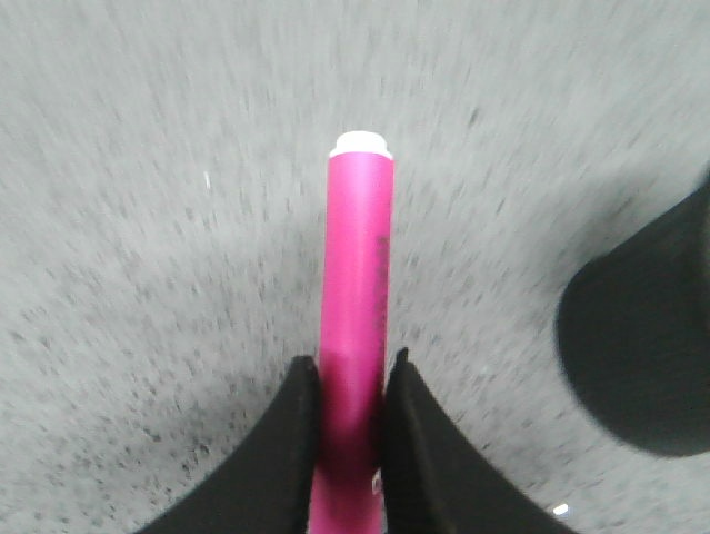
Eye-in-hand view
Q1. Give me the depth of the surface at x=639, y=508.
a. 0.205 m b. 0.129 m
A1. a

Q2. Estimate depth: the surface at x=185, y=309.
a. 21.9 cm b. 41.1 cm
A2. a

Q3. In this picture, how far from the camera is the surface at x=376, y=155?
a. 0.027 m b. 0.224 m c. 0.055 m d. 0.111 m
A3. d

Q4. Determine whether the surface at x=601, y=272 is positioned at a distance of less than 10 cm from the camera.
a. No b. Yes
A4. a

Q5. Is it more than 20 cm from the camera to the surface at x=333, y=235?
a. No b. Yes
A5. a

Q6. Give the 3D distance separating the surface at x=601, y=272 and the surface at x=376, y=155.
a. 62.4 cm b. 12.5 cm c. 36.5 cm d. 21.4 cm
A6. b

